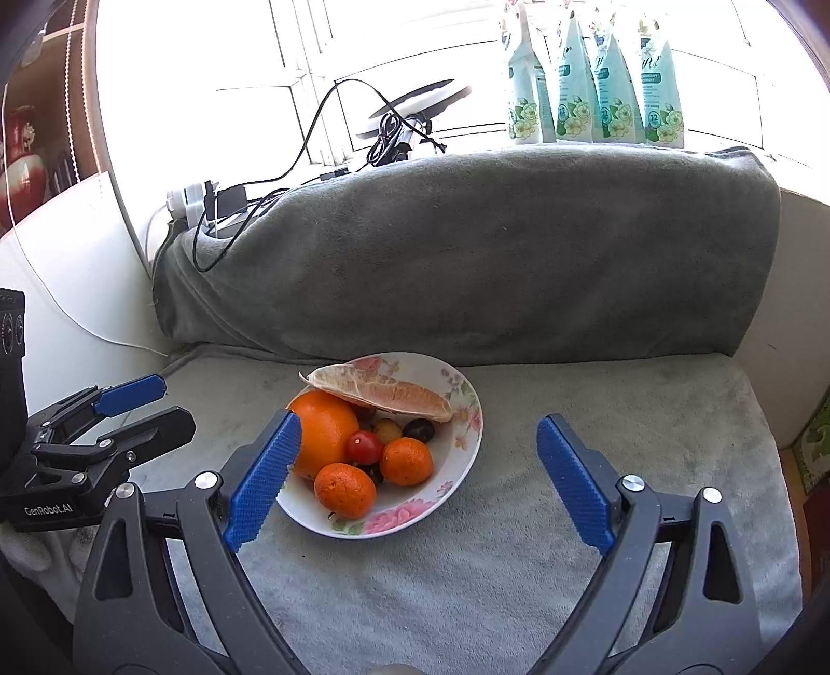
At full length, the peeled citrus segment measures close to 10.8 cm.
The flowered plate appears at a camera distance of 18.7 cm.
